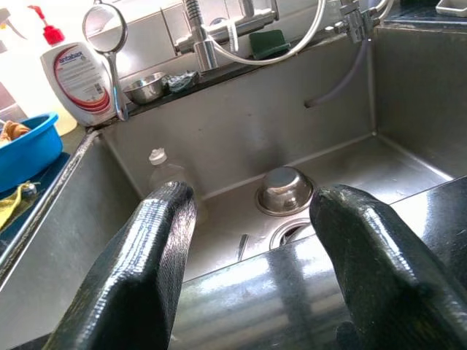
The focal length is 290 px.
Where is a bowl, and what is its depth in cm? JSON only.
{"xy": [284, 189], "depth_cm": 53.6}
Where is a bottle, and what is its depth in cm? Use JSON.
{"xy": [166, 173], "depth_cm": 51.5}
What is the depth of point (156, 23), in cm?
51.8
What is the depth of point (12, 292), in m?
0.23
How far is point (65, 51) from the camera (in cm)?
46.2
